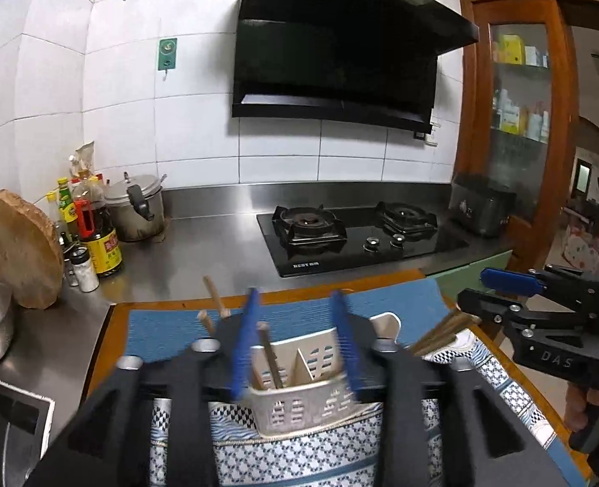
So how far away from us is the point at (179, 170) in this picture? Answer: About 89.7 centimeters
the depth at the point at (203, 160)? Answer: About 91.0 centimeters
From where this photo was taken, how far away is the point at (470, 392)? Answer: About 5.6 centimeters
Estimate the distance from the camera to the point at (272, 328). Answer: About 45.9 centimeters
